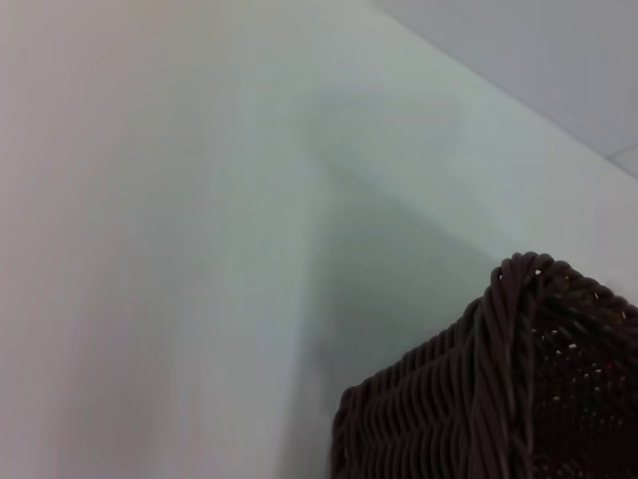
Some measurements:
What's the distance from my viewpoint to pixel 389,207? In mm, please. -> approx. 381 millimetres
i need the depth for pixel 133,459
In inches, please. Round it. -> approx. 10 inches
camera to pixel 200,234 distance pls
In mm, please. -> approx. 307 millimetres
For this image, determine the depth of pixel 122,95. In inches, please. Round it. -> approx. 12 inches
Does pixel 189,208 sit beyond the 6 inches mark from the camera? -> yep
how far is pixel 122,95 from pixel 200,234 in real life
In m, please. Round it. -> approx. 0.08 metres
